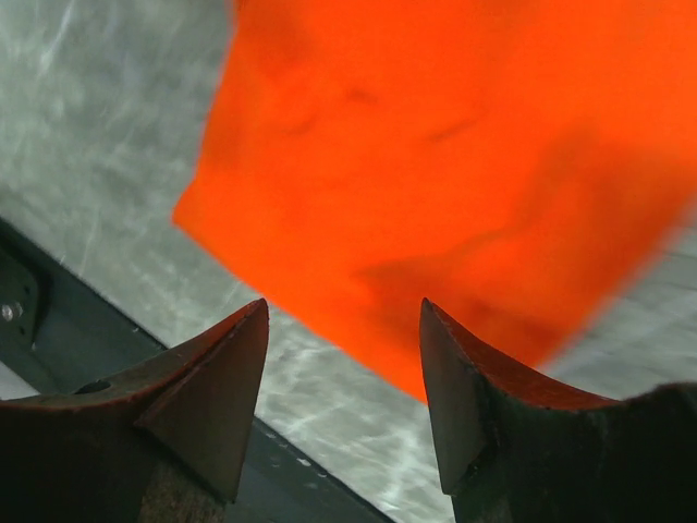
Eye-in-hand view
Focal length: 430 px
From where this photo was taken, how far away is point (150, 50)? roughly 21.0 cm
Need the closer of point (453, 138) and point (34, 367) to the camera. point (453, 138)
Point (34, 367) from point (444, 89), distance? roughly 36.4 cm
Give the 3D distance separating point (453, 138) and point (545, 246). roughly 5.6 cm
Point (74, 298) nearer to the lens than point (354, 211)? no
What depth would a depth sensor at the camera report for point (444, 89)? roughly 16.4 cm
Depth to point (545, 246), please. roughly 16.9 cm
